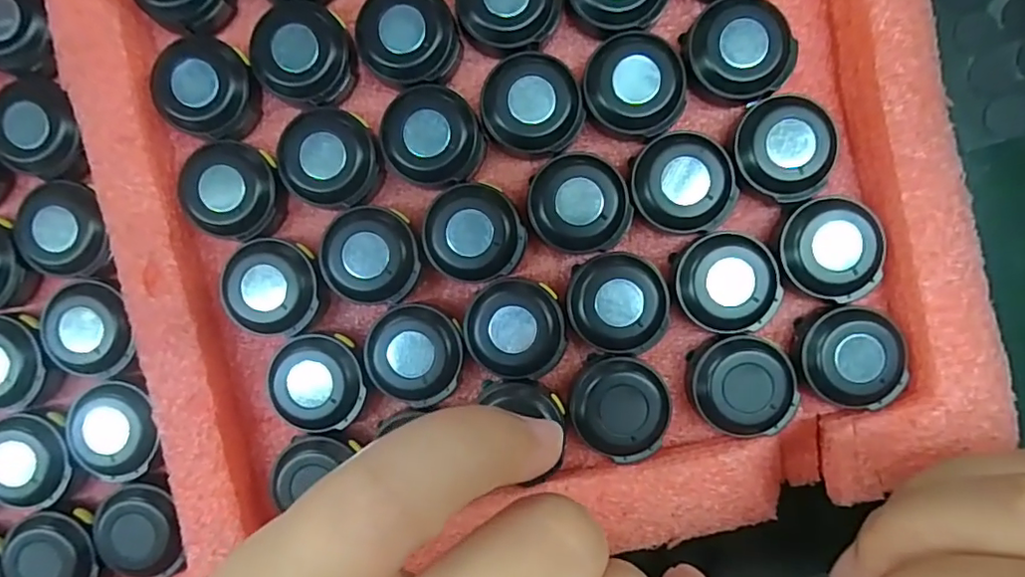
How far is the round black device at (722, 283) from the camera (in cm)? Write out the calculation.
Endpoints: (674, 288), (783, 288)
Real size ≈ 3.3 cm
Size in pixels = 783 - 674 = 109 px
Focal length ≈ 560 px
Depth = focal length · real size / size in pixels = 560 · 3.3 / 109 = 17.0 cm
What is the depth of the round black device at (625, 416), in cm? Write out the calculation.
Endpoints: (619, 356), (619, 463)
Real size ≈ 3.2 cm
Size in pixels = 463 - 356 = 107 px
Depth = focal length · real size / size in pixels = 560 · 3.2 / 107 = 16.7 cm
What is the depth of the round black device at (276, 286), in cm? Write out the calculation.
Endpoints: (220, 288), (319, 288)
Real size ≈ 3.1 cm
Size in pixels = 319 - 220 = 99 px
Depth = focal length · real size / size in pixels = 560 · 3.1 / 99 = 17.5 cm
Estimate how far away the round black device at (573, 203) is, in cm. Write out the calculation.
Endpoints: (526, 207), (633, 207)
Real size ≈ 3.2 cm
Size in pixels = 633 - 526 = 107 px
Depth = focal length · real size / size in pixels = 560 · 3.2 / 107 = 16.7 cm
